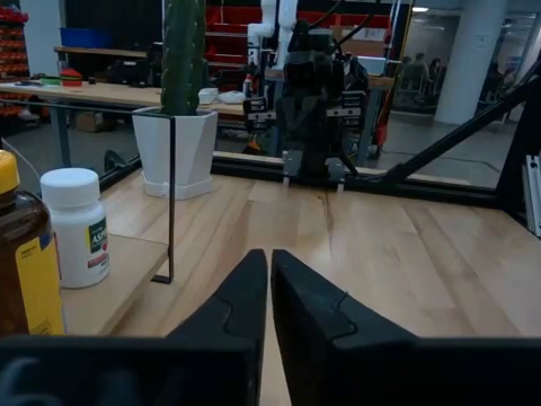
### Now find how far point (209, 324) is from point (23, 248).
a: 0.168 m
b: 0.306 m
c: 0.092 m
a

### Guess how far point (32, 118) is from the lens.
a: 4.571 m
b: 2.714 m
a

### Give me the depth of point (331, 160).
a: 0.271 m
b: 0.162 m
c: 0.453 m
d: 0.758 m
d

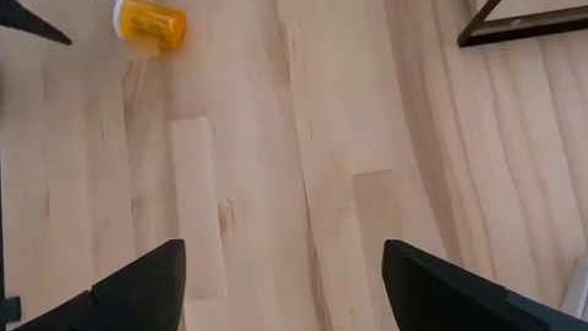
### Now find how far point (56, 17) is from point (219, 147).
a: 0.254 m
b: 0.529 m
a

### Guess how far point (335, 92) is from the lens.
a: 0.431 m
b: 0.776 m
a

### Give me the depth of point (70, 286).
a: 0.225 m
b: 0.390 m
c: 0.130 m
b

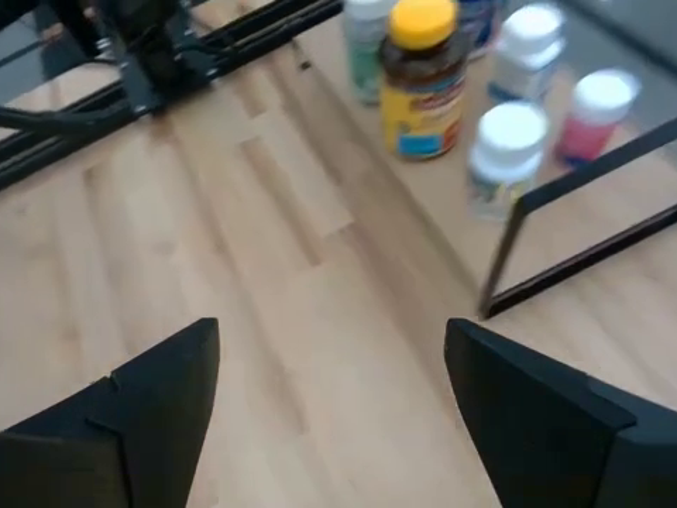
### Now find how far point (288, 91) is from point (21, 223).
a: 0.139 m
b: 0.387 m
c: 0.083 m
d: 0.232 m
b

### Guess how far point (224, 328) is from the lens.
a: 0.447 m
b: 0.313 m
a

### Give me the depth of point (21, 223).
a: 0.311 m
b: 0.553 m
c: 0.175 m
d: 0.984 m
b

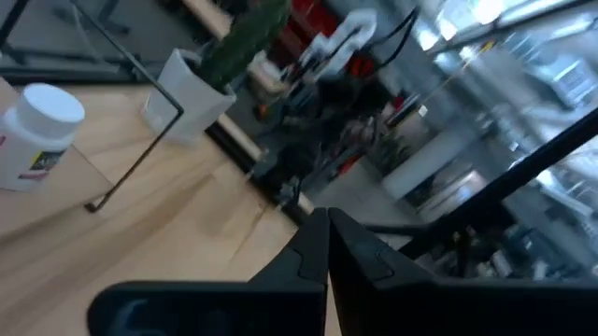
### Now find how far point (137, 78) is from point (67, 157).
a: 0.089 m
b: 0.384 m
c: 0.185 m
b

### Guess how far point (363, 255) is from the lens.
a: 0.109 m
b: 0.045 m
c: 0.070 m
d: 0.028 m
c

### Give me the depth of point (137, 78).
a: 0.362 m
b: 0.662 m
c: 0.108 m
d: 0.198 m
b

